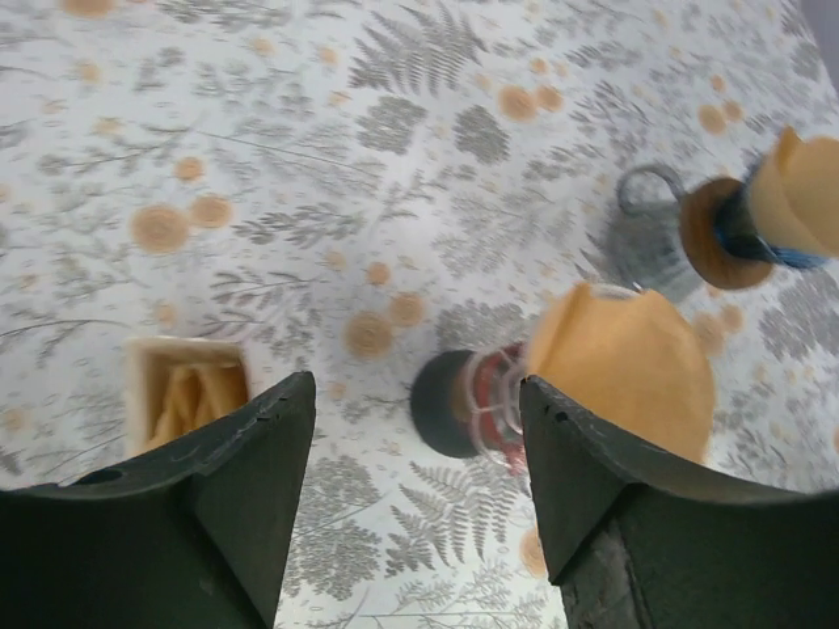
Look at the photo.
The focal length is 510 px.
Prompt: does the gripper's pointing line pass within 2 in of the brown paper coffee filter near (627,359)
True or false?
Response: False

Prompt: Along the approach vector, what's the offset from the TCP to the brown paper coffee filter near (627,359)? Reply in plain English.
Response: It's 2.2 in.

